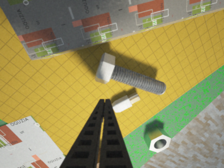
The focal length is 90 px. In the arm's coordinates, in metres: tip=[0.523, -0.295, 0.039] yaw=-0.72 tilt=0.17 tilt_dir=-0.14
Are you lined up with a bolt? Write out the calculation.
Bolt: at (126, 76)
Spot straight below the gripper: (103, 91)
Gap right in the picture ≈ 0.028 m
Gap up in the picture ≈ 0.029 m
Picture right, in the arm's axes = (cos(yaw), sin(yaw)) = (cos(-0.72), sin(-0.72)) = (0.752, -0.659)
Picture up, in the arm's axes = (-sin(yaw), cos(yaw)) = (0.659, 0.752)
Move = gap right * picture right + gap up * picture up = 0.028 * (0.752, -0.659) + 0.029 * (0.659, 0.752) = (0.040, 0.003) m
Goal = tip + move = (0.523, -0.295) + (0.040, 0.003) = (0.563, -0.292) m
Distance to move = sqrt(0.040^2 + 0.003^2) = 0.040 m
Lined up (within 0.02 m)? 0.040 >= 0.02, so no
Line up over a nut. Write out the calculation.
Nut: at (155, 136)
Spot straight below the gripper: (103, 91)
Gap right in the picture ≈ 0.086 m
Gap up in the picture ≈ -0.087 m
Picture right, in the arm's axes = (cos(yaw), sin(yaw)) = (cos(-0.72), sin(-0.72)) = (0.752, -0.659)
Picture up, in the arm's axes = (-sin(yaw), cos(yaw)) = (0.659, 0.752)
Move = gap right * picture right + gap up * picture up = 0.086 * (0.752, -0.659) + (-0.087) * (0.659, 0.752) = (0.007, -0.122) m
Goal = tip + move = (0.523, -0.295) + (0.007, -0.122) = (0.530, -0.417) m
Distance to move = sqrt(0.007^2 + (-0.122)^2) = 0.122 m
Lined up before the move (within 0.02 m)? 0.122 >= 0.02, so no
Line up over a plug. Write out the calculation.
Plug: at (125, 102)
Spot straight below the gripper: (103, 91)
Gap right in the picture ≈ 0.030 m
Gap up in the picture ≈ -0.015 m
Picture right, in the arm's axes = (cos(yaw), sin(yaw)) = (cos(-0.72), sin(-0.72)) = (0.752, -0.659)
Picture up, in the arm's axes = (-sin(yaw), cos(yaw)) = (0.659, 0.752)
Move = gap right * picture right + gap up * picture up = 0.030 * (0.752, -0.659) + (-0.015) * (0.659, 0.752) = (0.013, -0.031) m
Goal = tip + move = (0.523, -0.295) + (0.013, -0.031) = (0.536, -0.326) m
Distance to move = sqrt(0.013^2 + (-0.031)^2) = 0.034 m
Lined up before the move (within 0.02 m)? 0.034 >= 0.02, so no
